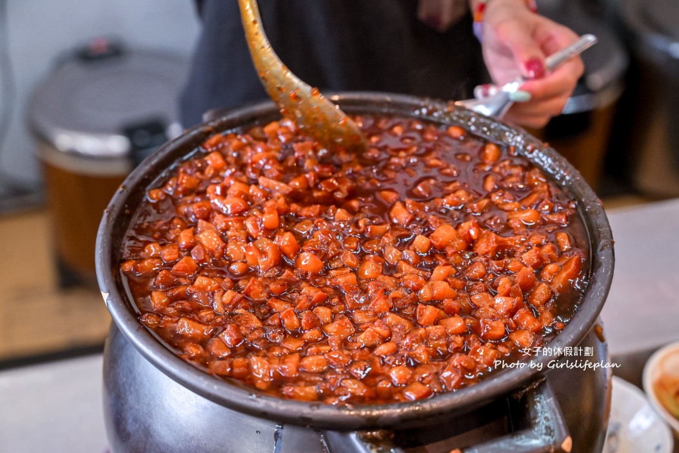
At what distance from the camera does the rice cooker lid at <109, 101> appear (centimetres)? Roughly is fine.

240 centimetres

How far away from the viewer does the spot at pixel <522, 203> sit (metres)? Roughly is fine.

1.35 metres

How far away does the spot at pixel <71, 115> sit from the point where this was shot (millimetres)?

2338 millimetres

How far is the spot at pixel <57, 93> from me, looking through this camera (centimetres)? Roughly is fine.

241 centimetres

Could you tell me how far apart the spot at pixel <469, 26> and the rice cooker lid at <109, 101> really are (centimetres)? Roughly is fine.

100 centimetres

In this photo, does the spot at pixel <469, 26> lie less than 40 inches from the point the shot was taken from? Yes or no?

no

